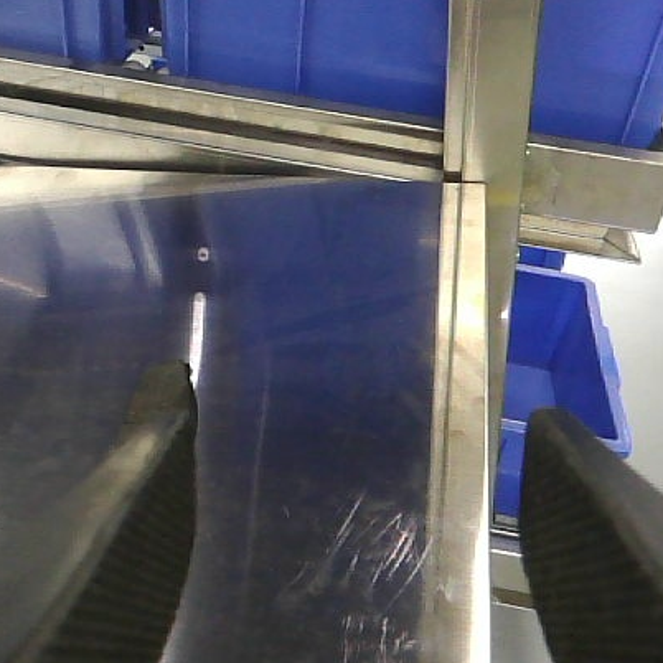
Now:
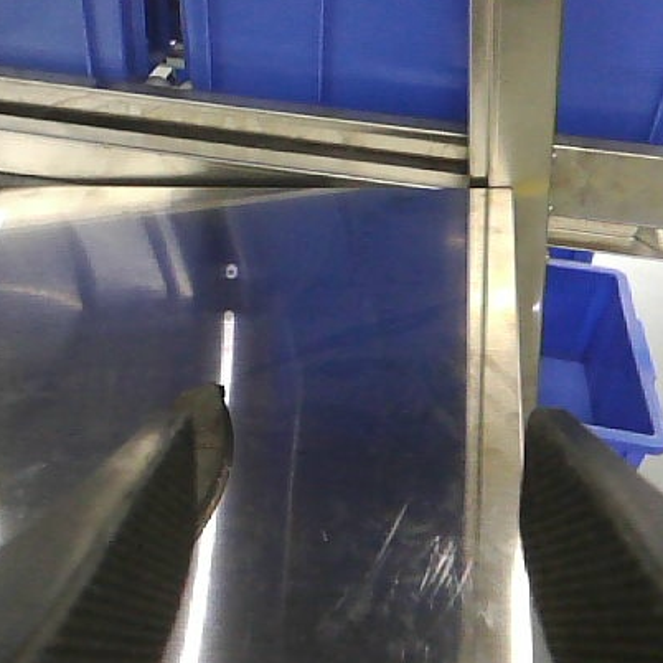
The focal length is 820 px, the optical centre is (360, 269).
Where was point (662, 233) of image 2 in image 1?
[630, 235]
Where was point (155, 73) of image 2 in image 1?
[132, 58]
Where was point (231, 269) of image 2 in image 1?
[203, 252]
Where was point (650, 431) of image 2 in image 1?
[614, 436]
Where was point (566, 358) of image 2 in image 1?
[532, 365]
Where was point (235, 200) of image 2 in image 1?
[208, 186]
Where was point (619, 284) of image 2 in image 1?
[587, 292]
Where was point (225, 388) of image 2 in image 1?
[191, 366]
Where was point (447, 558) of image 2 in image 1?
[408, 534]
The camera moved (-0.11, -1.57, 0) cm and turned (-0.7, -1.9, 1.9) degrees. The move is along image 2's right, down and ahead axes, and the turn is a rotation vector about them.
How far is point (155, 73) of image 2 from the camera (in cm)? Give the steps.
Match in image 1: (132, 58)
Lens distortion: small
Corrected for the turn = (132, 58) rotated by (0.7, 1.9, -1.9) degrees = (153, 56)
Shift in y = 56 − 73 = -17 px
Pixels from centre = 56 − 269 = -213 px
Depth = (focal length × move down − pixels from centre × move ahead) ÷ shift = (820 × (-1.57) − (-213) × 0) ÷ (-17) = (-1287.4 − 0) ÷ (-17) = -1287.4 ÷ (-17) = 75.7 cm
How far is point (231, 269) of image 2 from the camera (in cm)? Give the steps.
Match in image 1: (203, 252)
Lens distortion: small
Corrected for the turn = (203, 252) rotated by (0.7, 1.9, -1.9) degrees = (230, 247)
Shift in y = 247 − 269 = -22 px
Pixels from centre = 247 − 269 = -22 px
Depth = (focal length × move down − pixels from centre × move ahead) ÷ shift = (820 × (-1.57) − (-22) × 0) ÷ (-22) = (-1287.4 − 0) ÷ (-22) = -1287.4 ÷ (-22) = 58.5 cm
